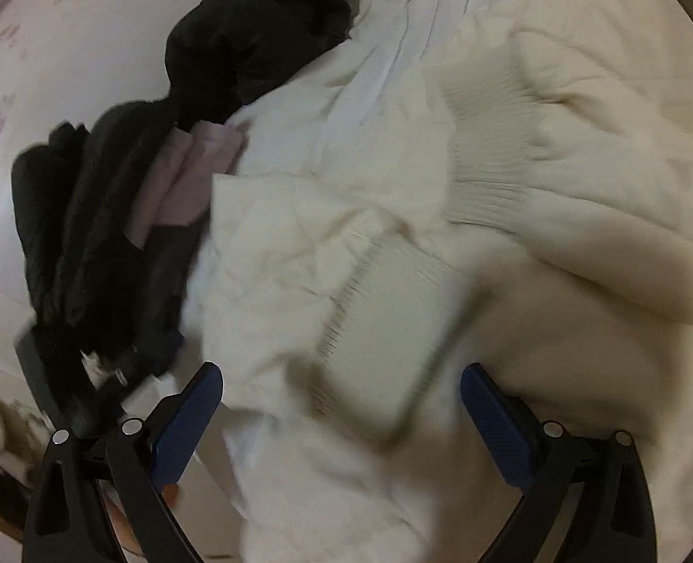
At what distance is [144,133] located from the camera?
8.85 inches

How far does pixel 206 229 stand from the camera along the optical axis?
30.2cm

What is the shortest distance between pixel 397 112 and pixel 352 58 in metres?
0.18

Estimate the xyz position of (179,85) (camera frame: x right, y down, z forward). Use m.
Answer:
(-0.194, -0.231, 0.246)

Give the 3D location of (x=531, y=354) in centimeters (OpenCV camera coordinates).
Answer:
(7.0, 2.7, 9.3)

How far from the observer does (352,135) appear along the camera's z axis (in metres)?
0.24

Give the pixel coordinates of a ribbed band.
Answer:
(388,316)

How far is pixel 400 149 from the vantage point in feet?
0.62

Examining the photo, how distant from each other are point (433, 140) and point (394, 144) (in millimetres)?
38

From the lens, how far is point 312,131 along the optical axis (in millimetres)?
299

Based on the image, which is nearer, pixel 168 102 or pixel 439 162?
pixel 439 162

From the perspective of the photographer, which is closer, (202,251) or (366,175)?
(366,175)

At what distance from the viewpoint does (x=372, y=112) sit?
9.08 inches

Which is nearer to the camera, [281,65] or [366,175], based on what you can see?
[366,175]

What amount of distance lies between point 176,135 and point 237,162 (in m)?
0.08

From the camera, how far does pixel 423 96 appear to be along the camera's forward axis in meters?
0.18

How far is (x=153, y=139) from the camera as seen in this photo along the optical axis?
9.38 inches

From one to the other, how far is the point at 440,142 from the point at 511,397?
148 millimetres
